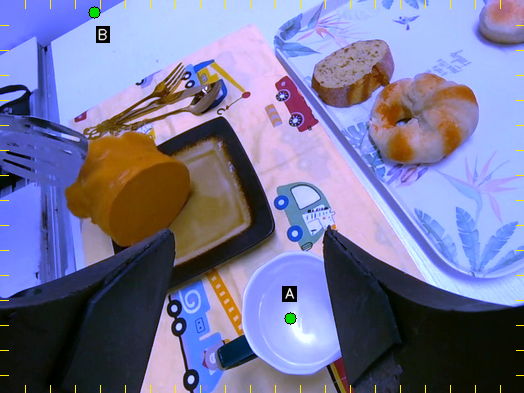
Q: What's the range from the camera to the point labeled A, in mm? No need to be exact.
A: 248
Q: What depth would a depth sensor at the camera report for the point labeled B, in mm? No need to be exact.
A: 718
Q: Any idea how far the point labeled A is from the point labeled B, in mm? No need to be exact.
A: 807
